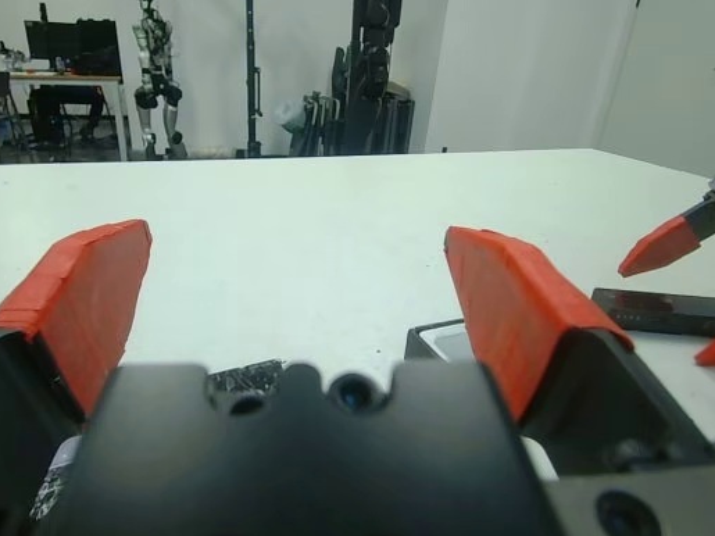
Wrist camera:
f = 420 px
What's the camera's distance to point (170, 307)? Round it. -> 27 centimeters
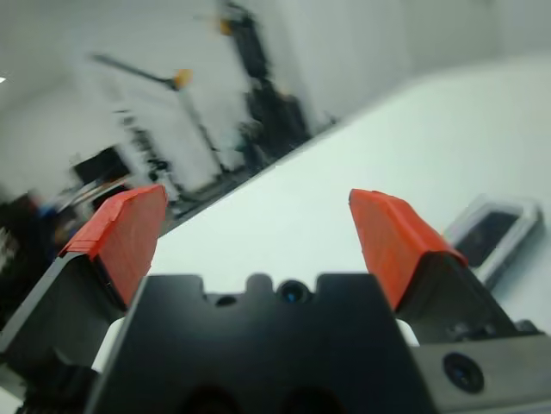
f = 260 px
What's the camera's distance to point (518, 260)? Round it. -> 22 centimeters
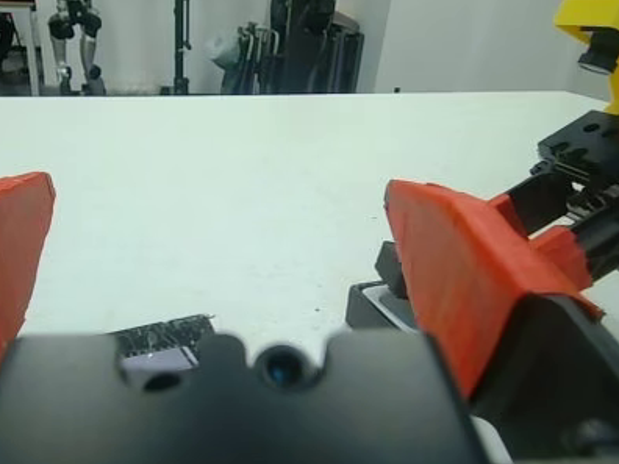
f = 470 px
What's the camera's distance to point (164, 303)? Round it. -> 24 centimeters
